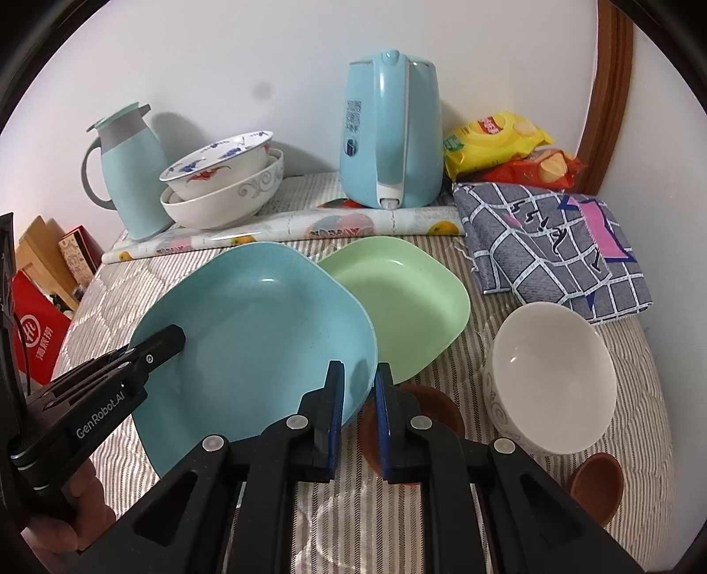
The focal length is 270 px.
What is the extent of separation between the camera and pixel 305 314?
6.56 inches

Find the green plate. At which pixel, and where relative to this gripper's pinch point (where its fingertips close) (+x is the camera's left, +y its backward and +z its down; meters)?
(407, 300), offset (-0.046, -0.136, -0.037)

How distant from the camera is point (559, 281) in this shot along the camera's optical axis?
0.624ft

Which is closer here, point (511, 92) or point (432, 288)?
point (432, 288)

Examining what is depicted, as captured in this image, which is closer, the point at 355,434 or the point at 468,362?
the point at 355,434

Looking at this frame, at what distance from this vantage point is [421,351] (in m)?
0.23

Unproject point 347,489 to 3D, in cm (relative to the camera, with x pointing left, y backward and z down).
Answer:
(0.9, -16.6, 13.8)

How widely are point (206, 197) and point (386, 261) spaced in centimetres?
22.3

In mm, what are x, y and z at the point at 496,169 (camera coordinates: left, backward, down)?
(-199, -328, -192)

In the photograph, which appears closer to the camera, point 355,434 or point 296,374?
point 296,374

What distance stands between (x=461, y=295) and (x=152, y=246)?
0.42 metres

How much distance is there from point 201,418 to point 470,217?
299mm

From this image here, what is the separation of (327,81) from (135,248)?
404 mm

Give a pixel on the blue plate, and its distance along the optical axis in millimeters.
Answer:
[261, 335], 167 millimeters

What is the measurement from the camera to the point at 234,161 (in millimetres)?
272

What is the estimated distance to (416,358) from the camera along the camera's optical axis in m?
0.23

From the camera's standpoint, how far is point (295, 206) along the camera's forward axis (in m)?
0.38

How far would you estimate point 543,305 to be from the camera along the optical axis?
184 mm

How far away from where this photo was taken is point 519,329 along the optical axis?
184mm
